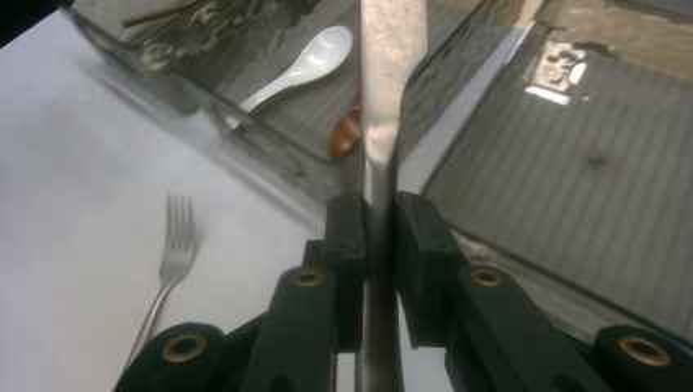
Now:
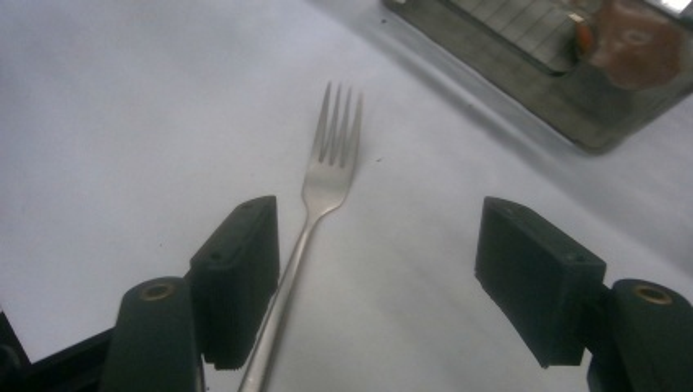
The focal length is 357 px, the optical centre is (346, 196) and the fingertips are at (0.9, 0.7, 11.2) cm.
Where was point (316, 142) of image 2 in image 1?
[167, 236]
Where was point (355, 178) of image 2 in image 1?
[196, 256]
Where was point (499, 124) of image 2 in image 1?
[292, 207]
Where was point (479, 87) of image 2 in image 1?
[280, 183]
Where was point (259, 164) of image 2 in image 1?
[130, 255]
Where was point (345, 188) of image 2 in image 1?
[189, 263]
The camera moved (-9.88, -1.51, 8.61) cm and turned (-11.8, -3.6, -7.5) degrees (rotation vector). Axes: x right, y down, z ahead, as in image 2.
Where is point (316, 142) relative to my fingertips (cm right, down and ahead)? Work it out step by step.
Same point in image 1: (167, 236)
Lens distortion: small
Corrected for the turn = (167, 236) rotated by (11.8, 3.6, 7.5) degrees = (195, 141)
Parallax in x = 195 - 316 = -121 px
Pixels from centre = 195 - 346 = -151 px
Depth = (focal length * move right - pixels from centre * move ahead) / parallax = (357 * (-9.88) - (-151) * 8.61) / (-121) = (-3527.16 - (-1300.11)) / (-121) = -2227.05 / (-121) = 18.4 cm
Right of the camera = (x - centre x) * depth / focal length = (316 - 346) * 18.4 / 357 = -1.5 cm
Down from the camera = (y - centre y) * depth / focal length = (142 - 196) * 18.4 / 357 = -2.8 cm
Offset = (right, down, depth) - fingertips = (-1.5, -2.8, 18.4) - (0.9, 0.7, 11.2) = (-2.4, -3.5, 7.2) cm
If I closed now, would that point be between the fingertips? no
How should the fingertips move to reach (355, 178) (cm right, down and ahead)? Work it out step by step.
Same point in image 1: (196, 256)
Lens distortion: small
Corrected for the turn = (196, 256) rotated by (11.8, 3.6, 7.5) degrees = (221, 164)
Parallax in x = 221 - 355 = -134 px
Pixels from centre = 221 - 346 = -125 px
Depth = (focal length * move right - pixels from centre * move ahead) / parallax = (357 * (-9.88) - (-125) * 8.61) / (-134) = (-3527.16 - (-1076.25)) / (-134) = -2450.91 / (-134) = 18.3 cm
Right of the camera = (x - centre x) * depth / focal length = (355 - 346) * 18.3 / 357 = 0.5 cm
Down from the camera = (y - centre y) * depth / focal length = (178 - 196) * 18.3 / 357 = -0.9 cm
Offset = (right, down, depth) - fingertips = (0.5, -0.9, 18.3) - (0.9, 0.7, 11.2) = (-0.4, -1.6, 7.1) cm
If I closed now, would that point be between the fingertips? no
